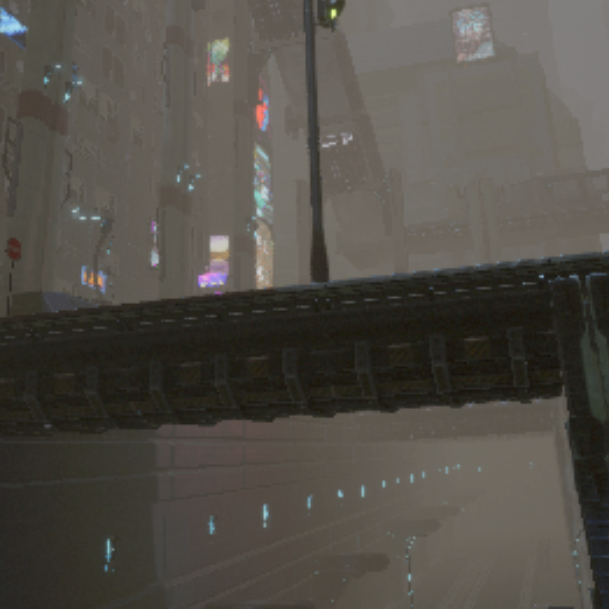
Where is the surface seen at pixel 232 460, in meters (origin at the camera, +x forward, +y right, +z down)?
(29.78, -2.63, 5.58)

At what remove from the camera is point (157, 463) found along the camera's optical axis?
24252 millimetres

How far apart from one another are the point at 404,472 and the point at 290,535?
96.7ft

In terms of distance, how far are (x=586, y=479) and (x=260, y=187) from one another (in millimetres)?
55621

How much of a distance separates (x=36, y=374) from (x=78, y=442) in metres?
5.50

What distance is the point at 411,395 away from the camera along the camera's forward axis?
13859 millimetres

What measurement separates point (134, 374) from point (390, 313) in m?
5.15

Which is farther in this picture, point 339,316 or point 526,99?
point 526,99

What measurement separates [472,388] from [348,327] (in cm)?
242

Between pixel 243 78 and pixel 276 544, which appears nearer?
pixel 276 544

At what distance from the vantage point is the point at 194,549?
1055 inches

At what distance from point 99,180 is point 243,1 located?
53.4 ft

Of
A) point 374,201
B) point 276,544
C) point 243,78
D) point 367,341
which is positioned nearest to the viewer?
point 367,341

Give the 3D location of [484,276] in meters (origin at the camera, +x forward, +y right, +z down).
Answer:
(12.98, 3.17, -0.58)

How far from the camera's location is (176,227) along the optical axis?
36327 millimetres

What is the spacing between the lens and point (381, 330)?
1349cm

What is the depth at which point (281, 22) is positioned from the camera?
4410cm

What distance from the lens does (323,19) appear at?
18608mm

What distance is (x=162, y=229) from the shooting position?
35.8 meters

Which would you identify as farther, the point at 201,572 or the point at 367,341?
the point at 201,572

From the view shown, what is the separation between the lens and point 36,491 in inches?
735

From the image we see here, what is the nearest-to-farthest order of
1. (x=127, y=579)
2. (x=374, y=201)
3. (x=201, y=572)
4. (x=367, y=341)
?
(x=367, y=341) → (x=127, y=579) → (x=201, y=572) → (x=374, y=201)

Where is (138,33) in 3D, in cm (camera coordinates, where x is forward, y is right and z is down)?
(4843, -1103, -1840)
